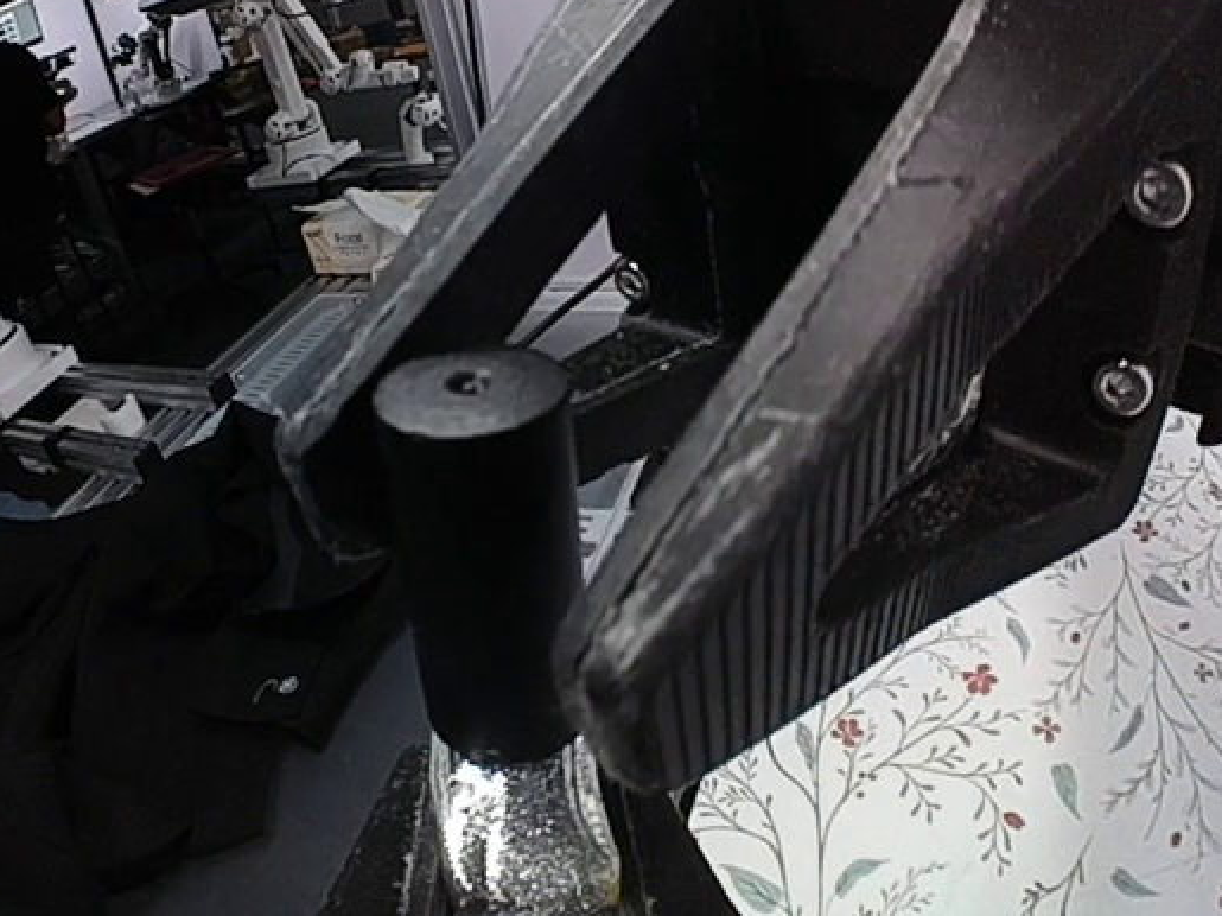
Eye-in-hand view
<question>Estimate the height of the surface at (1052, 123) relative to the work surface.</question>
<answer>343 mm</answer>
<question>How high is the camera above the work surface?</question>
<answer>361 mm</answer>
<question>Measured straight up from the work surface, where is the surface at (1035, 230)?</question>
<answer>338 mm</answer>
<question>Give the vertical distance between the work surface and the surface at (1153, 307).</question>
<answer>321 mm</answer>
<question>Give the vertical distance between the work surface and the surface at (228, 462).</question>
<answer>24 mm</answer>
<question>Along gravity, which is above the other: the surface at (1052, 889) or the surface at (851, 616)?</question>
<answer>the surface at (851, 616)</answer>
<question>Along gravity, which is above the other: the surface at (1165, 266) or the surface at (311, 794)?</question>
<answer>the surface at (1165, 266)</answer>
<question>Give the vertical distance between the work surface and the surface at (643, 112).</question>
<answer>337 mm</answer>
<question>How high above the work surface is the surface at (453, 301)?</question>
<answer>330 mm</answer>
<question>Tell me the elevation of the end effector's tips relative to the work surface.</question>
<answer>268 mm</answer>
